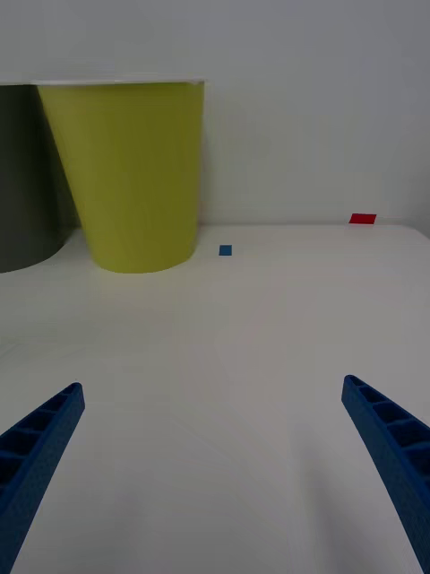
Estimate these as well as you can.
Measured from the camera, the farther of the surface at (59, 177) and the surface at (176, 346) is the surface at (59, 177).
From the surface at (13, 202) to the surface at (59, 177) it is 118 millimetres.
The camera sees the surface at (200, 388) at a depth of 300 millimetres.
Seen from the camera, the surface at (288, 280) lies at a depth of 450 millimetres.
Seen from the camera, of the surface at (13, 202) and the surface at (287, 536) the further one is the surface at (13, 202).
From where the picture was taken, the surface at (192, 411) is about 280 millimetres away.
